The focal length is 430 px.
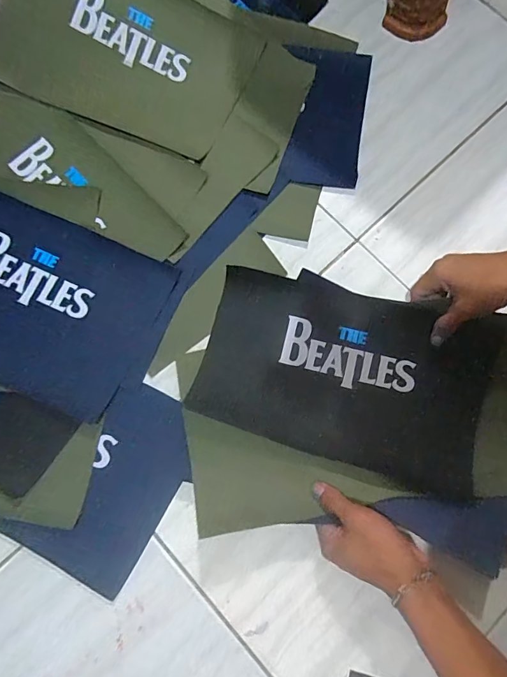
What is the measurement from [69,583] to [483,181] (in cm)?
67.9

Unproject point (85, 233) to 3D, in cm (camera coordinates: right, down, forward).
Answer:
(-20.1, -13.0, 55.1)

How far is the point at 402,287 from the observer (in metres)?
0.51

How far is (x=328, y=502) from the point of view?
42.7 cm

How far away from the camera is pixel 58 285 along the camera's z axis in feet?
1.80

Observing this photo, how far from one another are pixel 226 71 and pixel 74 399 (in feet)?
1.52

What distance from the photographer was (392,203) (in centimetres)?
54.0

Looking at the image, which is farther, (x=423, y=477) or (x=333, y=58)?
(x=333, y=58)

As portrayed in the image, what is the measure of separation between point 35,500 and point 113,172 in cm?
39.5

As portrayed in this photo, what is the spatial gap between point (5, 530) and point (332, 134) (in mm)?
605

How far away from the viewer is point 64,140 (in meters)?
0.59

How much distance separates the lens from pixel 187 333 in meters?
0.52

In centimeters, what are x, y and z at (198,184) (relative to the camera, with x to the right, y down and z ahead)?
(-6.8, -19.9, 55.9)

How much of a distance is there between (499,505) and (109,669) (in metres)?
0.43

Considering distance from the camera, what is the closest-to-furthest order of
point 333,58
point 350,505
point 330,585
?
point 350,505 → point 330,585 → point 333,58

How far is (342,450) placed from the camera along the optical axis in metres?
0.46

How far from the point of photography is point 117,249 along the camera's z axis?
1.785ft

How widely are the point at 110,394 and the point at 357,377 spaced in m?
0.28

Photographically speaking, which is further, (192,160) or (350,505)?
(192,160)

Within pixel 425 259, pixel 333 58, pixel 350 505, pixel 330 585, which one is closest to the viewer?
pixel 350 505

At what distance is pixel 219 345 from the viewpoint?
495mm

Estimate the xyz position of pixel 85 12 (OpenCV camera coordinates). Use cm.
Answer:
(-21.8, -43.0, 58.1)

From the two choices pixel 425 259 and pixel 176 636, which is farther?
pixel 425 259
